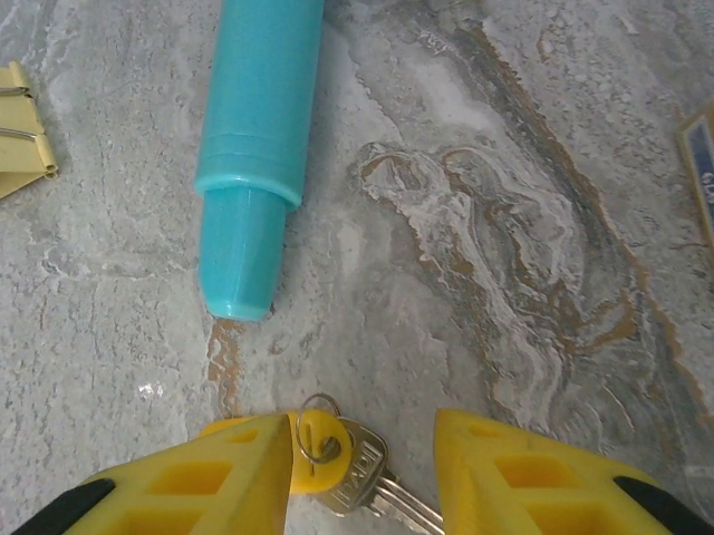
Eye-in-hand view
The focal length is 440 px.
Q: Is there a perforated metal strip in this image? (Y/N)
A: N
Q: Is there a yellow binder clip in this image? (Y/N)
A: Y
Q: What's the camera's distance to the keys, in cm?
A: 12.3cm
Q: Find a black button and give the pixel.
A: black button not found
